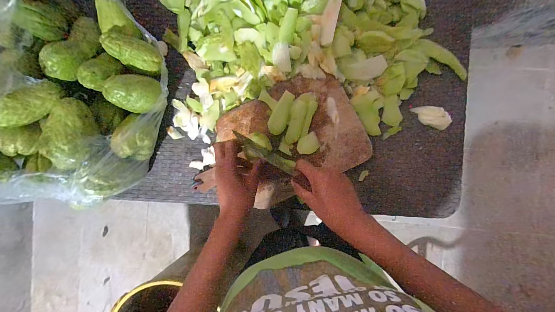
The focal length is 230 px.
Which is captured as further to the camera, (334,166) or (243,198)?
(334,166)

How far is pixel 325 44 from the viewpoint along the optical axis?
46.5cm

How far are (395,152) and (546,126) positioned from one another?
1.26 meters

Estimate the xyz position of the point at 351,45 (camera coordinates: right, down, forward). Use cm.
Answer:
(14.5, -21.8, 46.0)

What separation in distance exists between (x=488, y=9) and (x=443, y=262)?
1228 millimetres

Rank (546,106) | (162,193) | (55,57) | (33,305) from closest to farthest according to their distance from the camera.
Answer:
1. (55,57)
2. (162,193)
3. (546,106)
4. (33,305)

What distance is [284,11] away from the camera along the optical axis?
46.8 centimetres

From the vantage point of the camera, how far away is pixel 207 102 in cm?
54.9

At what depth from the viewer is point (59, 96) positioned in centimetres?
46.1

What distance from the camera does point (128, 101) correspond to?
470 mm

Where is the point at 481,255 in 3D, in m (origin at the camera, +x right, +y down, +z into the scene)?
(1.113, 0.546, 1.278)

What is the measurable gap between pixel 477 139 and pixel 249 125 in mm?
1383

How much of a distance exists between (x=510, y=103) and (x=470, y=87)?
19.6 cm

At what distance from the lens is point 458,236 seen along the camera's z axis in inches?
48.04

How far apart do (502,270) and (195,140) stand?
5.291 feet

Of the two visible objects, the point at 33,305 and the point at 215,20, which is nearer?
the point at 215,20

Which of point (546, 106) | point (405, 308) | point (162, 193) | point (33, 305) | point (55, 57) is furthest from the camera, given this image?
point (33, 305)

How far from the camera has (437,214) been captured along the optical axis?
20.29 inches

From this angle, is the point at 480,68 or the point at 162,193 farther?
the point at 480,68

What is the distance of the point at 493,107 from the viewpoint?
3.968ft

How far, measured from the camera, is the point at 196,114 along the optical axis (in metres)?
0.56

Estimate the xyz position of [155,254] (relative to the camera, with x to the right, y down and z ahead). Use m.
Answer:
(-0.700, 0.562, 1.340)

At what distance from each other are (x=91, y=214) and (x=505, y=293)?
7.344 feet
